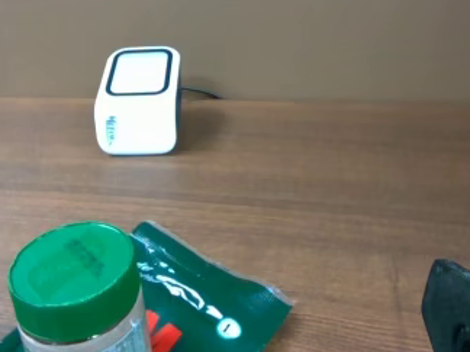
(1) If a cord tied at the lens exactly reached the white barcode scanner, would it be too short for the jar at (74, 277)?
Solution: No
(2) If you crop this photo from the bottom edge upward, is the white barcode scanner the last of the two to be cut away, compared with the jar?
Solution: Yes
